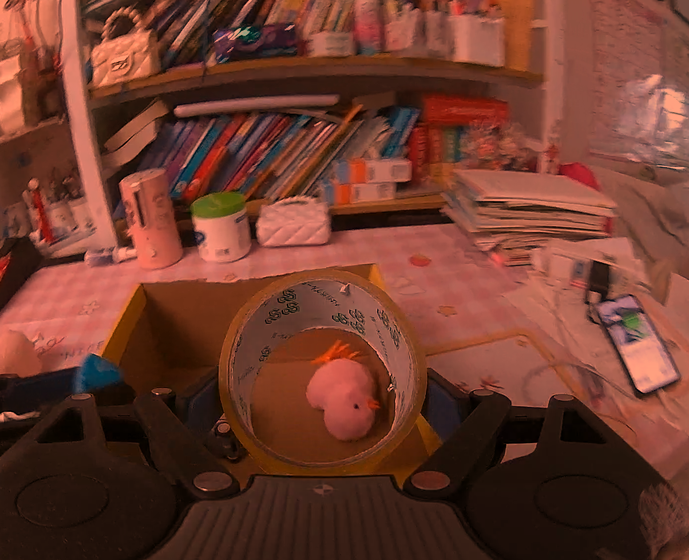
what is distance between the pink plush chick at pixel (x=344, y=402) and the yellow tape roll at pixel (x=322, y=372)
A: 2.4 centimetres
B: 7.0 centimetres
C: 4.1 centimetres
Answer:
C
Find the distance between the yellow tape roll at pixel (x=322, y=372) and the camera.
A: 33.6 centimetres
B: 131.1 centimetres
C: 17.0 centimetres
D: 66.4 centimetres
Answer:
A
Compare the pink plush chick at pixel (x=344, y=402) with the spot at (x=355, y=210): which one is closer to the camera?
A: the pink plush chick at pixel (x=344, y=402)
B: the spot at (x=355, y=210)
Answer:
A
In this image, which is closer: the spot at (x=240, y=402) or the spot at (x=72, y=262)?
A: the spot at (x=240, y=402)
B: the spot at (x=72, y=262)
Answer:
A
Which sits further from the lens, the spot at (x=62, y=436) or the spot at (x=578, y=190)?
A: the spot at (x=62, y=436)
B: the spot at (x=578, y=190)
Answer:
B
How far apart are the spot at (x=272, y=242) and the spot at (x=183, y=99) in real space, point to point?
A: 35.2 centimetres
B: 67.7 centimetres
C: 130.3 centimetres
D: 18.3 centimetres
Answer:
A
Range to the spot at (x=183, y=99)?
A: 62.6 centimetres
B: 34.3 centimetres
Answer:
A
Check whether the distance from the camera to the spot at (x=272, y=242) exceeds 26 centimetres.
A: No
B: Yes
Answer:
B
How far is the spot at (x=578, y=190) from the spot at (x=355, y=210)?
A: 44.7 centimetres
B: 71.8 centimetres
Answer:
A
